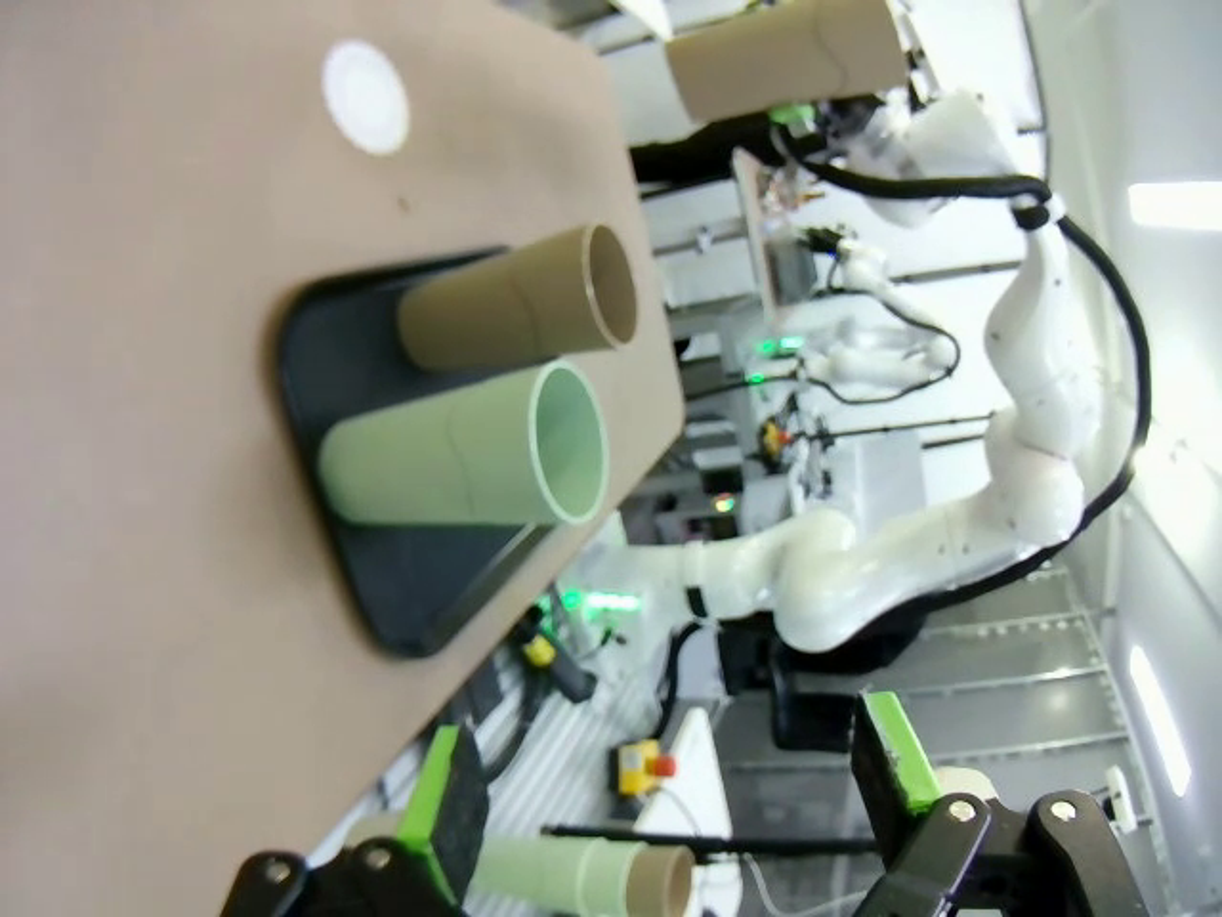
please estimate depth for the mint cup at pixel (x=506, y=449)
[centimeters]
33.0 centimeters
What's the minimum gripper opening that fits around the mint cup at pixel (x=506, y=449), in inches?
2.8 inches
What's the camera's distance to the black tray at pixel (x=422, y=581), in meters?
0.483 meters
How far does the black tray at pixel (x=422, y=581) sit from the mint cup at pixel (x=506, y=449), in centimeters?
19.7 centimeters
